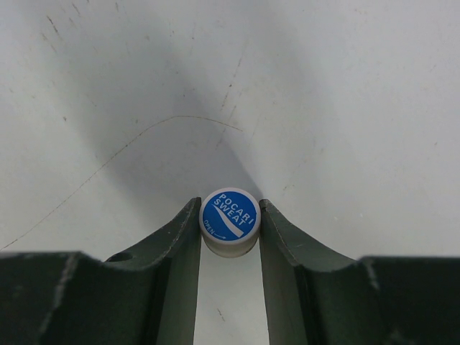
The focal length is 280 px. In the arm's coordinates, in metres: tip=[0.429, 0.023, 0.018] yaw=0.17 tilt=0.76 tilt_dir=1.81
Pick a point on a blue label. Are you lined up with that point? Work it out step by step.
Blue label: pixel (228, 213)
Where the gripper would land if it went straight down: (230, 206)
Offset right in the picture: about 0.001 m
Offset up in the picture: about 0.002 m
Picture right, in the arm's axes = (cos(yaw), sin(yaw)) = (cos(0.17), sin(0.17)) = (0.986, 0.169)
Picture up, in the arm's axes = (-sin(yaw), cos(yaw)) = (-0.169, 0.986)
Move = offset right * picture right + offset up * picture up = 0.001 * (0.986, 0.169) + 0.002 * (-0.169, 0.986) = (0.001, 0.002) m
New position = tip + move = (0.429, 0.023) + (0.001, 0.002) = (0.430, 0.025) m
Distance to move = sqrt(0.001^2 + 0.002^2) = 0.002 m
Lined up (within 0.02 m)? 0.002 < 0.02, so yes
